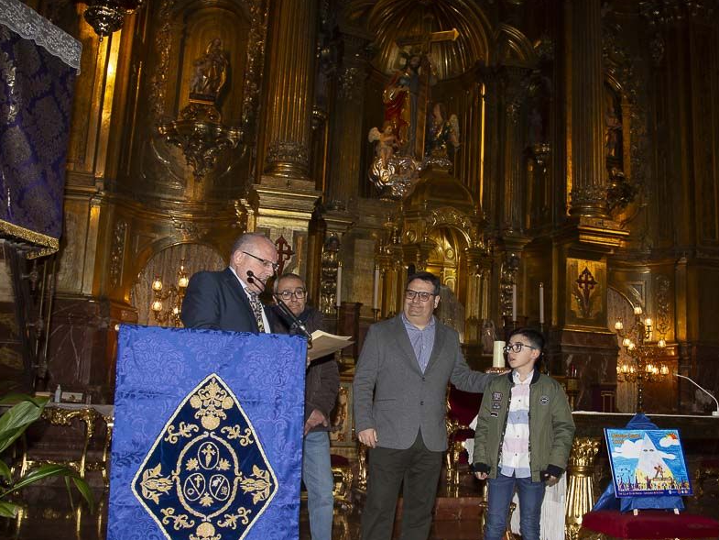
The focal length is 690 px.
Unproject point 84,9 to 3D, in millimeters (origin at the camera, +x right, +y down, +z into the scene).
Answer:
(-3833, -3642, 10316)

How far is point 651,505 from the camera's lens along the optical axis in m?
3.76

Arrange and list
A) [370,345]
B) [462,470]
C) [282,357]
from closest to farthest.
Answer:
[282,357]
[370,345]
[462,470]

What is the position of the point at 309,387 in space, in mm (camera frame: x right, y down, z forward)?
(-294, 694, 4117)

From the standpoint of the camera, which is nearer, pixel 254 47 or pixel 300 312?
pixel 300 312

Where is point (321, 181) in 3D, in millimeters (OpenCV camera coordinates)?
(-572, -1370, 11055)

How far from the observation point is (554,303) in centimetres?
1095

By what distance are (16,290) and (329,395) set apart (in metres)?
2.11

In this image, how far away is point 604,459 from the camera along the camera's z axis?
7192 millimetres

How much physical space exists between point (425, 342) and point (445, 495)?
3352 millimetres

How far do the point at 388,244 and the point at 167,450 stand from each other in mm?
8823

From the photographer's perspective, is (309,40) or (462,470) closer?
(462,470)

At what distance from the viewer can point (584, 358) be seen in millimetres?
10532

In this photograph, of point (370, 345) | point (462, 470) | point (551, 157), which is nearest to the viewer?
point (370, 345)

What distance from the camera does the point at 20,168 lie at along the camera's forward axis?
3916 mm

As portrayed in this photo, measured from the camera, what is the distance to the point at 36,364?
20.6 ft

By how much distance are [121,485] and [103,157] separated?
8444mm

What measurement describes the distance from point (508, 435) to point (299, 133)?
698 centimetres

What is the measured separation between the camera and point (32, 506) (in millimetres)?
6190

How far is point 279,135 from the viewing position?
969 cm

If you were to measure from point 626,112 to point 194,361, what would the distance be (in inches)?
475

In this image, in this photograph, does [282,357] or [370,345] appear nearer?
[282,357]

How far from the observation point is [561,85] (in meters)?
11.9
